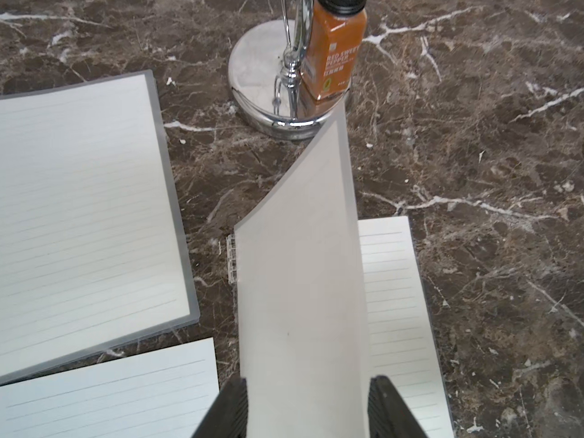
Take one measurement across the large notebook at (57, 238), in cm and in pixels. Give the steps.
Real size ~ 26.1 cm
Endpoints: (30, 93), (80, 357)
Apparent size = sqrt((80 - 30)**2 + (357 - 93)**2) = 269 px
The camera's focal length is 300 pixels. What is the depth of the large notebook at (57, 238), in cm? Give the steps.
Distance from the camera = focal length * real size / apparent size = 300 * 26.1 / 269 = 29.1 cm
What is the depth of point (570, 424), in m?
0.28
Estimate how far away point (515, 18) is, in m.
0.44
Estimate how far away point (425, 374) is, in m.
0.28
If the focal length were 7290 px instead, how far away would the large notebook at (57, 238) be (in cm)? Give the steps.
Distance from the camera = focal length * real size / apparent size = 7290 * 26.1 / 269 = 707.3 cm
